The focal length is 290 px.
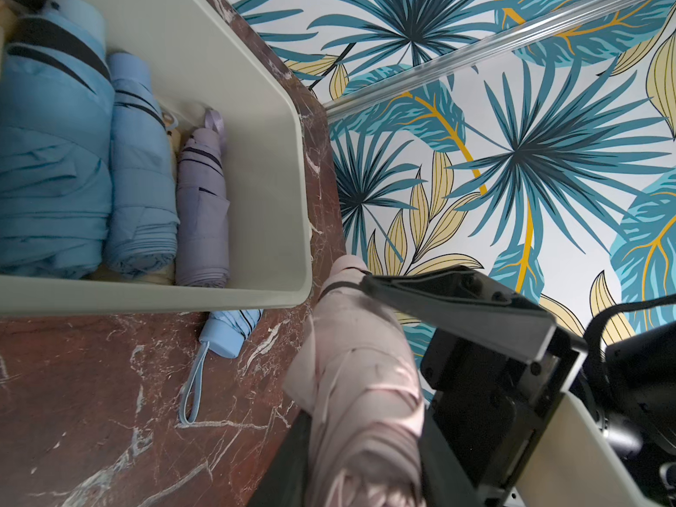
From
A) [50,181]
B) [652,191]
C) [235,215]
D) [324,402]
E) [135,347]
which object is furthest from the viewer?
[652,191]

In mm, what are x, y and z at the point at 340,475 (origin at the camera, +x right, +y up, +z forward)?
(1, -48, 68)

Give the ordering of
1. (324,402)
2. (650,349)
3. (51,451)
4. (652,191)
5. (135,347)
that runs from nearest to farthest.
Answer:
(324,402), (650,349), (51,451), (135,347), (652,191)

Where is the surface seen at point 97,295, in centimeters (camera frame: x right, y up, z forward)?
(-10.3, -1.7, 13.6)

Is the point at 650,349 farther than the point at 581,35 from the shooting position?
No

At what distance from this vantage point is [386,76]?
778 millimetres

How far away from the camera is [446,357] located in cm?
17.0

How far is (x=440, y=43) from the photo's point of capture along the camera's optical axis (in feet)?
2.268

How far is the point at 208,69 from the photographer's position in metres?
0.275

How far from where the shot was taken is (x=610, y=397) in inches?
6.12

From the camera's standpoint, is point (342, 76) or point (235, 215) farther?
point (342, 76)

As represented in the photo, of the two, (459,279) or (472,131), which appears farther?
(472,131)

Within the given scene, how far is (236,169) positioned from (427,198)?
1.765ft

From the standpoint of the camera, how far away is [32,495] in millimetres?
216

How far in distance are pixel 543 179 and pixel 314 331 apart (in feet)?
2.463

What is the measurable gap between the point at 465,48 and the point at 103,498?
37.70 inches

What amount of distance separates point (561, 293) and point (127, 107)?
0.782 meters

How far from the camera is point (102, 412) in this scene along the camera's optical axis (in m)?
0.258

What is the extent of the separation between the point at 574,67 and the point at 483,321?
2.723 ft

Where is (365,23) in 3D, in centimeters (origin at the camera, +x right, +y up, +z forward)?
(6.1, 45.8, 61.8)

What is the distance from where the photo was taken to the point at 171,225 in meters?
0.233

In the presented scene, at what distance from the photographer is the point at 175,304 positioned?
16.8 centimetres

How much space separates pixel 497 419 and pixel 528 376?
25 mm
